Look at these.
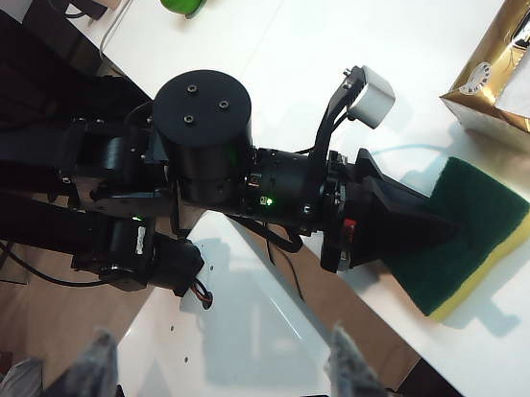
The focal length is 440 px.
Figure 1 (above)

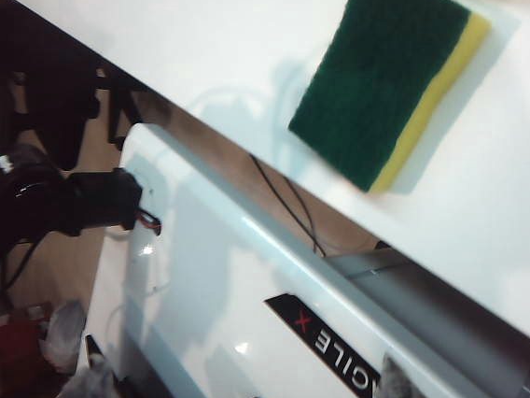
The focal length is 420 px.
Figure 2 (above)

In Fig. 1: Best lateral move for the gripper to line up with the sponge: right.
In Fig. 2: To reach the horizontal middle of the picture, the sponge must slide left.
